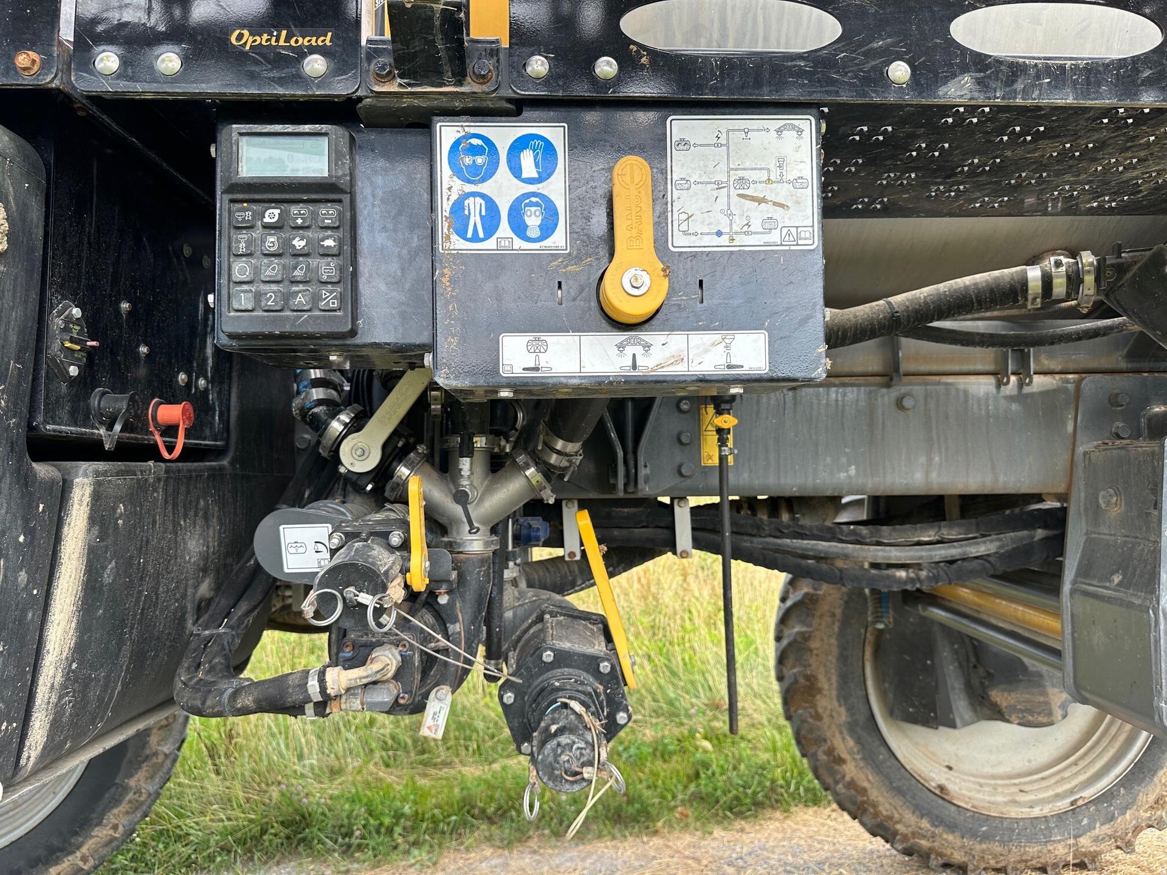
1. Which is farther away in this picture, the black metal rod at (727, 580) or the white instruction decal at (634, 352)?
black metal rod
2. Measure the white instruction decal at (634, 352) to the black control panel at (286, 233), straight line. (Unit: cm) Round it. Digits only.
31
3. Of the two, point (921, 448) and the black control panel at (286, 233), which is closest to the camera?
black control panel at (286, 233)
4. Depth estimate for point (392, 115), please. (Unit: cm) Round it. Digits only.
95
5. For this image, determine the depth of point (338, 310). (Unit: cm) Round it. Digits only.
94
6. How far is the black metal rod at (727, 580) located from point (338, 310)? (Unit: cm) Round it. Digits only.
52
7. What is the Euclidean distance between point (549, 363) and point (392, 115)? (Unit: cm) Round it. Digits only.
26
